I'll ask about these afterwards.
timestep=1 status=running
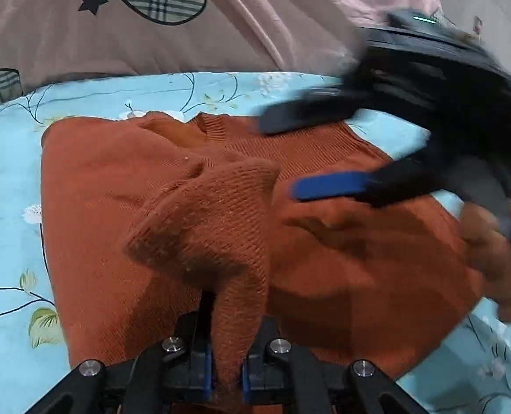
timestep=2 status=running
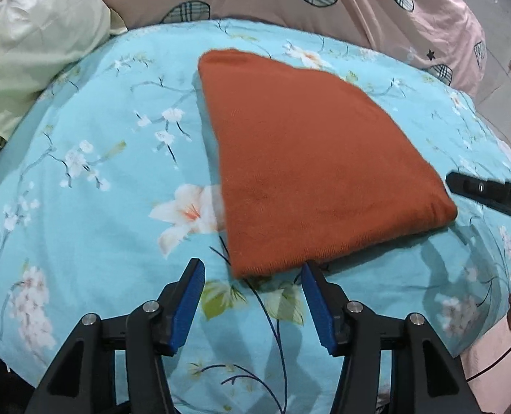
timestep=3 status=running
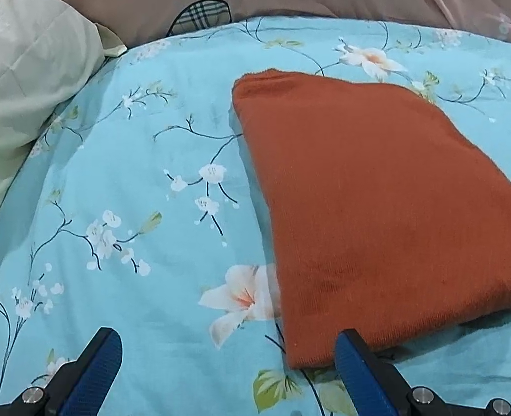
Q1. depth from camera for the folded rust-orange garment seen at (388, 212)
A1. 199 millimeters

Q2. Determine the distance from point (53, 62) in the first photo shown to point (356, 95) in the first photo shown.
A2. 431 millimeters

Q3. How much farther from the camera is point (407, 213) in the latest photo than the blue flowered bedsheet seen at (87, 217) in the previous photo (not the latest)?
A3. 58 millimeters

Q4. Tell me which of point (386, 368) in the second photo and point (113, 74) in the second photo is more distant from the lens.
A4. Point (113, 74) in the second photo

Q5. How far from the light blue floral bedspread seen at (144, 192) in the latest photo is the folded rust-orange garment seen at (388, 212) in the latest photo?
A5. 220 millimeters

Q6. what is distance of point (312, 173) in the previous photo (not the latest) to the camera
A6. 157 millimeters

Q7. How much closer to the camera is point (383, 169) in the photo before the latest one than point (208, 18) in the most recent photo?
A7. 348 millimeters

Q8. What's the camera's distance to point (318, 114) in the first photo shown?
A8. 112 millimeters

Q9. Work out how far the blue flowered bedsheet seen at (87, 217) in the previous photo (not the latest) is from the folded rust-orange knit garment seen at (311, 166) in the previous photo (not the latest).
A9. 179 millimeters

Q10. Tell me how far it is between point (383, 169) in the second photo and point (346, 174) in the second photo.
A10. 46 millimeters

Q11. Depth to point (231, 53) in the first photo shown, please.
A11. 405 millimeters

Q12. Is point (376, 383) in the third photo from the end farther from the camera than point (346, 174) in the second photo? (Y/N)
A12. N

